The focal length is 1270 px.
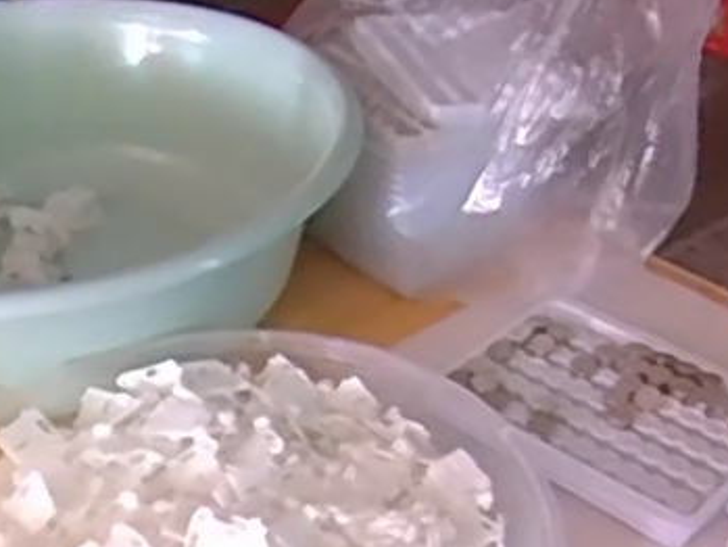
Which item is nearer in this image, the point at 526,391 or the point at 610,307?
the point at 526,391

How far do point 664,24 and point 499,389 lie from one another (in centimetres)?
16.9

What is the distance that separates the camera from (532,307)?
1.919ft

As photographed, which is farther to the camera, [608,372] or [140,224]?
[140,224]

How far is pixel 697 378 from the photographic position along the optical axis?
0.53 meters

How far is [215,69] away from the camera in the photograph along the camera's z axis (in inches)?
27.07

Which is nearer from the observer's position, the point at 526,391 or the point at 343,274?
the point at 526,391

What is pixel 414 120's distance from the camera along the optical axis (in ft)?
2.01

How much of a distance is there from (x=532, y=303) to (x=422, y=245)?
59mm

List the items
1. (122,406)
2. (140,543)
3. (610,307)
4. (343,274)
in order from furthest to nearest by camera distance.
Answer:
(343,274) → (610,307) → (122,406) → (140,543)

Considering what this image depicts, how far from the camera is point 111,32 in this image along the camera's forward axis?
2.330 ft

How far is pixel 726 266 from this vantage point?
1969 mm

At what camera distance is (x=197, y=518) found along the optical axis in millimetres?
436

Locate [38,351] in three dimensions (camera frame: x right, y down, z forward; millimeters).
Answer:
(-129, 31, 512)

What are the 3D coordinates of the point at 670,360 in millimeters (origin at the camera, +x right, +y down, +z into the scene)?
(133, 37, 541)

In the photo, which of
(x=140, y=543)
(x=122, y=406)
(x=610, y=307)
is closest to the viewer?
(x=140, y=543)

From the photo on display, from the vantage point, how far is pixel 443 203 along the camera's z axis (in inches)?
23.26

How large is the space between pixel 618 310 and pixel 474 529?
180mm

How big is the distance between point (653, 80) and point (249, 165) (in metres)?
0.23

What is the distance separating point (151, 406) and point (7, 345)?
61 millimetres

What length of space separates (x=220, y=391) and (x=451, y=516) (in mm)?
109

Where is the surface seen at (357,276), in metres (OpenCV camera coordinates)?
(-0.003, 0.002, 0.661)

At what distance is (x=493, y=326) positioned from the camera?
585mm
